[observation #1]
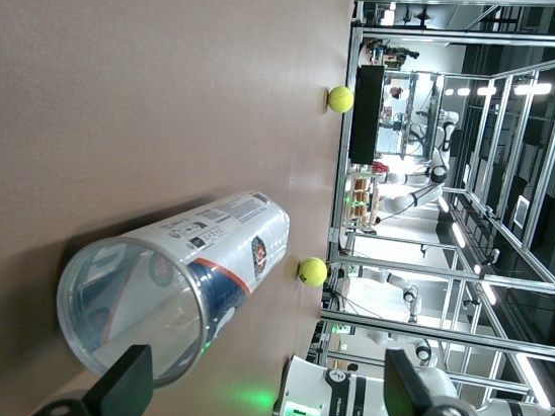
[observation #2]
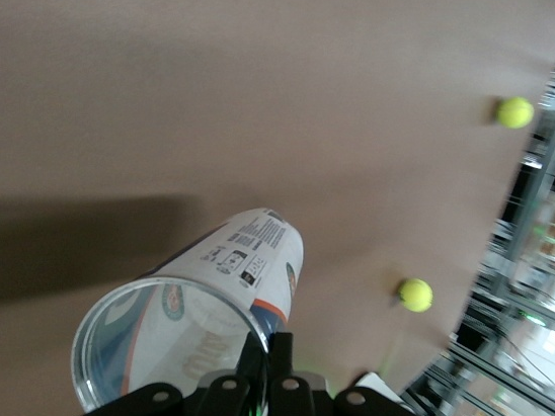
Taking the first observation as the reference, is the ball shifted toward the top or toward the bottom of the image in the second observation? Toward the bottom
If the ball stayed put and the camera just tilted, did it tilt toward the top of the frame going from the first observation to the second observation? Yes
